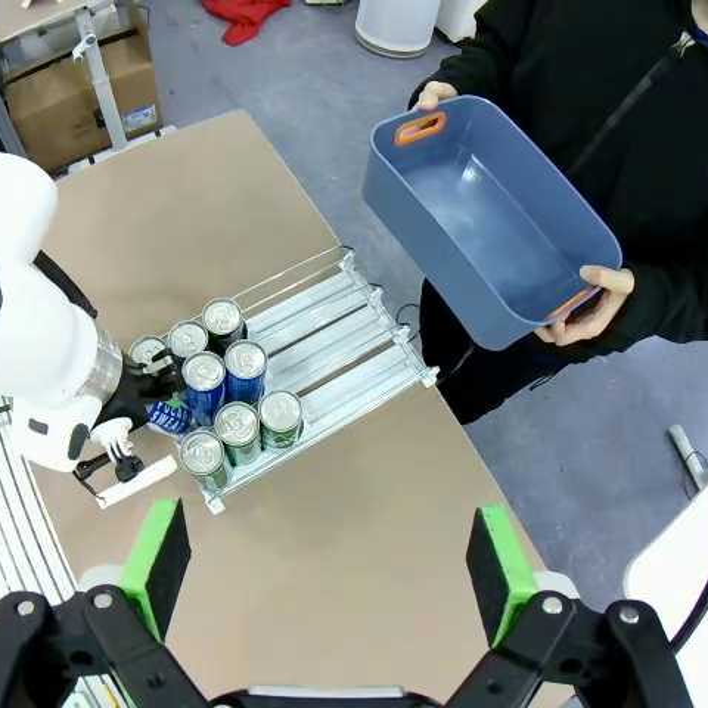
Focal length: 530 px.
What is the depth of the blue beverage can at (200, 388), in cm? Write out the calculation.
Real span ≈ 4.4 cm
Edges: (186, 388), (223, 388)
Span in pixels = 223 - 186 = 37 px
Distance = focal length * real span / span in pixels = 530 * 4.4 / 37 = 63.0 cm
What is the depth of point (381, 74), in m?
2.272
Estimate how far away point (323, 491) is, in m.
0.718
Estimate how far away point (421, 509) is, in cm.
71.9
